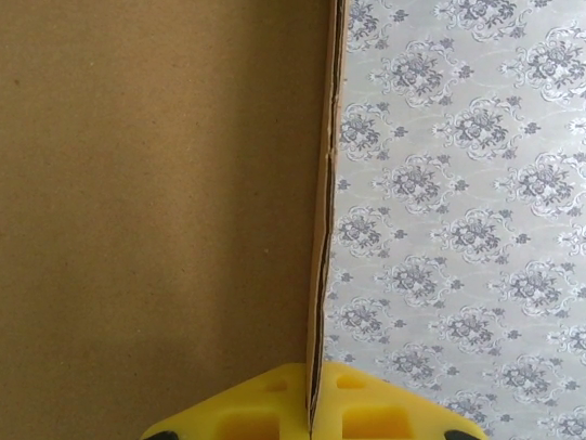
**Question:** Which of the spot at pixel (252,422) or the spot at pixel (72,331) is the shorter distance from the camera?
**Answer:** The spot at pixel (252,422).

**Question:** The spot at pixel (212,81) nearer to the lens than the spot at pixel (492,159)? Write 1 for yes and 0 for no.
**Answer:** 1

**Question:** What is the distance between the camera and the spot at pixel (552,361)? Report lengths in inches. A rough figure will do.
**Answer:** 19 inches.

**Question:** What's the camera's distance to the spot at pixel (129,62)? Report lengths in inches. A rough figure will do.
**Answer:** 5 inches.

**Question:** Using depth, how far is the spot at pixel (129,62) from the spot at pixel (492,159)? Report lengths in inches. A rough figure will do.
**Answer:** 16 inches.

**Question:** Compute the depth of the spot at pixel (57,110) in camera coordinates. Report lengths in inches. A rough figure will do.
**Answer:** 5 inches.

